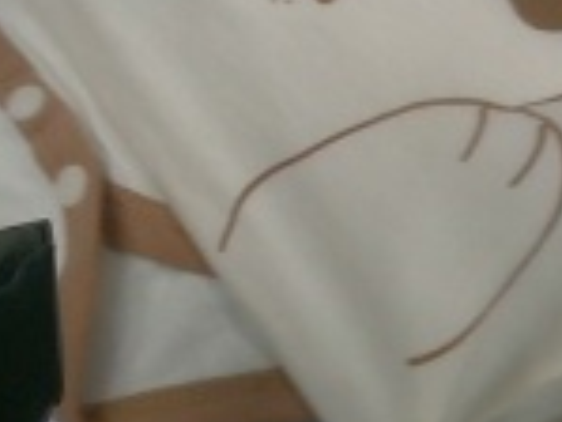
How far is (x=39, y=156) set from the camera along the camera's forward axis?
0.573ft

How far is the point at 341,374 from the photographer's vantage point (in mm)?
147

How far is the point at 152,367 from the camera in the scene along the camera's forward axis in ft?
0.50

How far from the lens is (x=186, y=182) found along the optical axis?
16.9cm

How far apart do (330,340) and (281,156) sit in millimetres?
42

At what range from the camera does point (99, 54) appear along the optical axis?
0.19 m

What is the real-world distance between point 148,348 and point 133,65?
0.07 metres

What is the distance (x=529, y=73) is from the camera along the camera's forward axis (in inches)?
6.77

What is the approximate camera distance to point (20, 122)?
180 mm

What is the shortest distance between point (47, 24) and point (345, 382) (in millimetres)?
112

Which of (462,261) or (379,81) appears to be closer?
(462,261)

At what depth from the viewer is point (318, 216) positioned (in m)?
0.16

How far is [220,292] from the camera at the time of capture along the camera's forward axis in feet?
0.52

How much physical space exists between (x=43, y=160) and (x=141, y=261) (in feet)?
0.11

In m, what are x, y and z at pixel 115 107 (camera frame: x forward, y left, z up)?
(0.181, 0.036, 0.023)

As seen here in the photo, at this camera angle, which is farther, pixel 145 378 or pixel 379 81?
pixel 379 81

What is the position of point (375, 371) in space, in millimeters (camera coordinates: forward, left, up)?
(146, -17, -29)

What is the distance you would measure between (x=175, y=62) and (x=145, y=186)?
0.03 meters

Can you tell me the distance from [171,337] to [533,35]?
10.0 cm

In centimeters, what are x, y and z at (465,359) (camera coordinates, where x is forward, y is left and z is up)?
(14.5, -3.3, -2.7)
